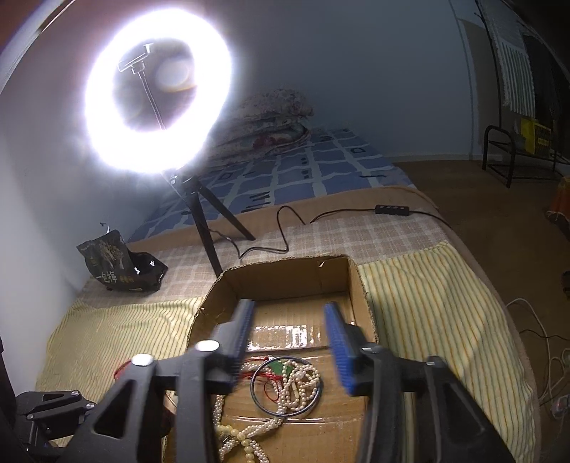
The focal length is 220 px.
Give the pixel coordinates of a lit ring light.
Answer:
(157, 97)

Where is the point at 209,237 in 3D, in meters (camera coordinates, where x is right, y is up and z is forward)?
(-0.134, 0.018, 0.368)

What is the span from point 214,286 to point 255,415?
15.9cm

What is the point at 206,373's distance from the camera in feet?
0.214

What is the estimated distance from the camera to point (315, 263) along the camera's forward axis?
10.13 inches

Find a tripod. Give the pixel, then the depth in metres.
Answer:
(204,229), 0.361 metres

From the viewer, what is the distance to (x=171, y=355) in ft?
0.848

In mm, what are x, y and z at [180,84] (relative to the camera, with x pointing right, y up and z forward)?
(-150, 231, 220)

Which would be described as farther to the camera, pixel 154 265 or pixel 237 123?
pixel 237 123

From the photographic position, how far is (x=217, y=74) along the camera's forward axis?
0.214 metres

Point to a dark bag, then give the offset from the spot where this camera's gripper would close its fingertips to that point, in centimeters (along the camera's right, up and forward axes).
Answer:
(117,263), offset (-35.4, 0.5, 22.9)

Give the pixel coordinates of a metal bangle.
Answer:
(286, 384)

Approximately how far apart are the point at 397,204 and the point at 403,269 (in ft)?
0.650

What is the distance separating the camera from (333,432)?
0.475 feet

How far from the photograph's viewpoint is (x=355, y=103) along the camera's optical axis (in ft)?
4.037

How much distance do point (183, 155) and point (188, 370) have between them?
33.2 centimetres

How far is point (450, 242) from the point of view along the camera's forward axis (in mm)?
284

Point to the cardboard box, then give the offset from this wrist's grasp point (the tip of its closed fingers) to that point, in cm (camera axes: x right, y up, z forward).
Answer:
(285, 282), offset (-0.2, -0.7, 14.7)

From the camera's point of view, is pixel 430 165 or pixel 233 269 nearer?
pixel 233 269

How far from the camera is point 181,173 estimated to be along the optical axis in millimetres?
326

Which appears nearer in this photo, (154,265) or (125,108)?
(125,108)

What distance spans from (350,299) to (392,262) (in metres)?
0.090
